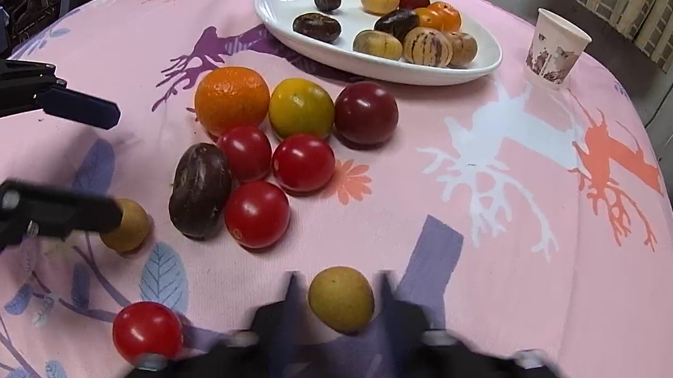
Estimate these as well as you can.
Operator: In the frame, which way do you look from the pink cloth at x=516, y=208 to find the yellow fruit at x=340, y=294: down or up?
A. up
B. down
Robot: B. down
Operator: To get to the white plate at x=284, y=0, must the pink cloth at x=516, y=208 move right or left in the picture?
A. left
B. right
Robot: A. left
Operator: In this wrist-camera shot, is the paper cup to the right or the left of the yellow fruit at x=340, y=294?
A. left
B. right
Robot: B. right
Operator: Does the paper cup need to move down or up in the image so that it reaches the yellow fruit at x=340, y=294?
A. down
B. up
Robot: A. down
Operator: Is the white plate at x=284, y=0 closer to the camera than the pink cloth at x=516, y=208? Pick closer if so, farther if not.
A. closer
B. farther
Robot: B. farther
